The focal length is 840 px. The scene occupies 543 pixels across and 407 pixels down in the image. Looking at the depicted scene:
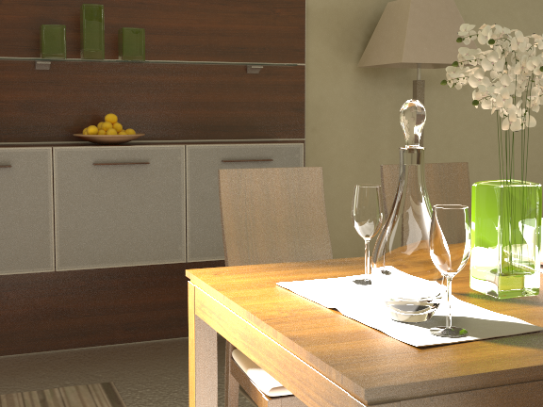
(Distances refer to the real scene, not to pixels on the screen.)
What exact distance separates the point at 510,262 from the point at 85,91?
2799mm

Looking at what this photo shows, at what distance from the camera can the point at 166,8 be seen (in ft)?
13.9

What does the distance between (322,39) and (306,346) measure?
11.0 feet

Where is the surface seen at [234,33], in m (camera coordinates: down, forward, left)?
(-0.89, 4.37, 0.20)

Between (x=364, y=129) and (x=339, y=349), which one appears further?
(x=364, y=129)

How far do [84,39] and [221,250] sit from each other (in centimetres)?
119

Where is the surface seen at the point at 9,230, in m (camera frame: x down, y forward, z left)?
(0.12, 3.73, 1.16)

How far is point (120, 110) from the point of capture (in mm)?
4195

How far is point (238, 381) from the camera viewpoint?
252 centimetres

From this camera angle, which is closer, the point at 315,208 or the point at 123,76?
the point at 315,208

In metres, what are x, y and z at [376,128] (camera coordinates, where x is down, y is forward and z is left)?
(-0.43, 4.77, -0.60)

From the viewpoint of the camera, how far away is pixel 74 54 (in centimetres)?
408

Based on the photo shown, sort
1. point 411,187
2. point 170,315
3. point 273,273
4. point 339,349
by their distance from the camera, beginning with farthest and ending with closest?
point 170,315 → point 273,273 → point 411,187 → point 339,349

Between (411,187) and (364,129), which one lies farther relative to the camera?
(364,129)

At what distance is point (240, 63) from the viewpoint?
4.13 metres

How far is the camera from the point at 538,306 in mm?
1758

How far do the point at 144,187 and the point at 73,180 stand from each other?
1.09ft

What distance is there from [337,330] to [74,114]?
2.85 metres

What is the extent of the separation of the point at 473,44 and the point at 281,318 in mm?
3058

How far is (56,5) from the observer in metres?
4.03

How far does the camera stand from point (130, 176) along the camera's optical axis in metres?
3.90

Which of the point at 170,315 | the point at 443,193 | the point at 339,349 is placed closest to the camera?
the point at 339,349

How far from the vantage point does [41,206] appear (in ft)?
12.4
